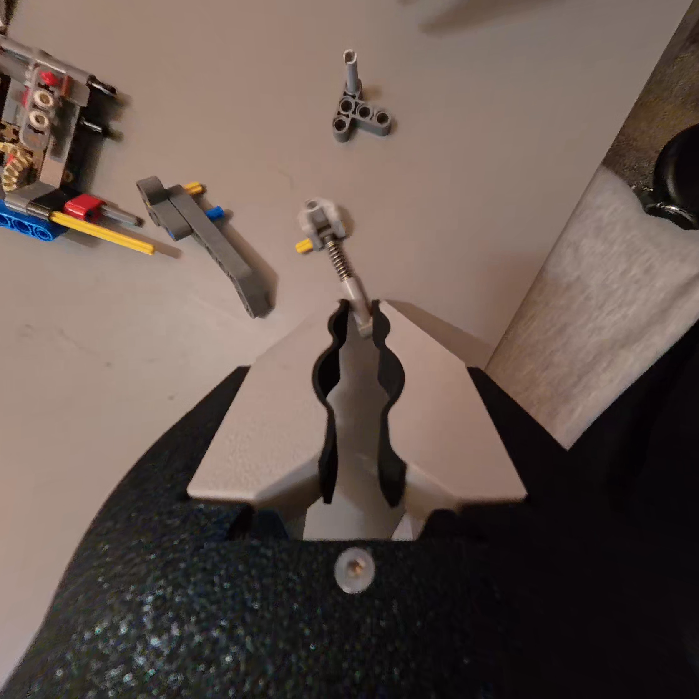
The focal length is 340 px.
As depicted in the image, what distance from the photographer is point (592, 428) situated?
0.200m

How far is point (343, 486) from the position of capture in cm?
16.4

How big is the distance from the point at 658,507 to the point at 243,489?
0.607 ft

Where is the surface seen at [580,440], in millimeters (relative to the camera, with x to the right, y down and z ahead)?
(141, 55, 203)

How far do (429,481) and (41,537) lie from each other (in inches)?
8.53

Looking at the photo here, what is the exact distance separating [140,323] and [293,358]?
0.342ft

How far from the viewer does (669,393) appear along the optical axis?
0.579 ft

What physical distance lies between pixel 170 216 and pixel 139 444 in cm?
11.0

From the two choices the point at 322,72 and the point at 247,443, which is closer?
the point at 247,443

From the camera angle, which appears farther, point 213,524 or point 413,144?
point 413,144

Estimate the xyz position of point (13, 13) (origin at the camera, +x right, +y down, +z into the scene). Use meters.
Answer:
(-0.150, -0.150, 0.150)

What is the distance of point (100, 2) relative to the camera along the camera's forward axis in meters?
0.147

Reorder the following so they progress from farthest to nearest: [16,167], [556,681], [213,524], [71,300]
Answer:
[71,300] → [16,167] → [213,524] → [556,681]

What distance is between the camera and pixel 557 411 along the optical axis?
8.13 inches

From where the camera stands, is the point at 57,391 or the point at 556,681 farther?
the point at 57,391

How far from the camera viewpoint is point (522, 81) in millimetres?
138

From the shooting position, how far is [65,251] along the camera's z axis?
16.1 centimetres

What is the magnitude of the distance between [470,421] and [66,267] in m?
0.191

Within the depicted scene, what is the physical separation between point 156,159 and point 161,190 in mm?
31

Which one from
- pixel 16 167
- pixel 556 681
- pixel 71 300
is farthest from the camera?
pixel 71 300

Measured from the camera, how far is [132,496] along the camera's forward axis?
6.5 cm

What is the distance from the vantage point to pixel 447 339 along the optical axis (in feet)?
0.502

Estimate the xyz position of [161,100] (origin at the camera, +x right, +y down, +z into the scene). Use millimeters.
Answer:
(-84, -112, 150)
